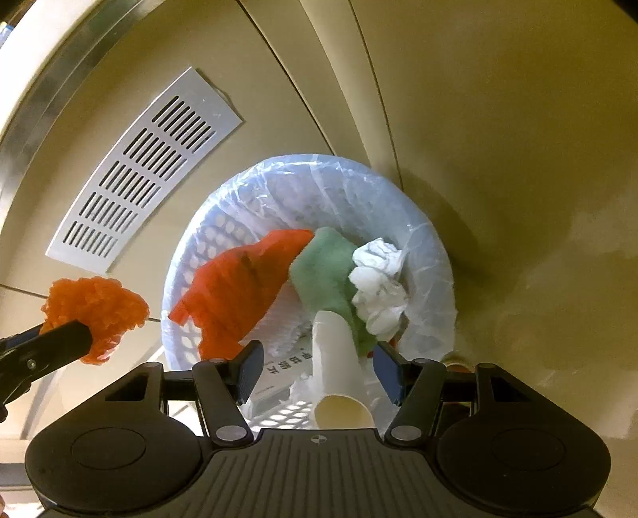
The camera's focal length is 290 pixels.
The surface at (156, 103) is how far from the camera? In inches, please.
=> 7.3 in.
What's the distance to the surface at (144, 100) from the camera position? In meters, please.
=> 0.176 m.
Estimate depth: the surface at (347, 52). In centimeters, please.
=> 19.8 cm.
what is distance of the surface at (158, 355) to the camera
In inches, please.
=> 19.8 in.
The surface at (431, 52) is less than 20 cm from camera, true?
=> Yes.
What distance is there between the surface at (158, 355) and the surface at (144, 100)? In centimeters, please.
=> 47.1 cm.
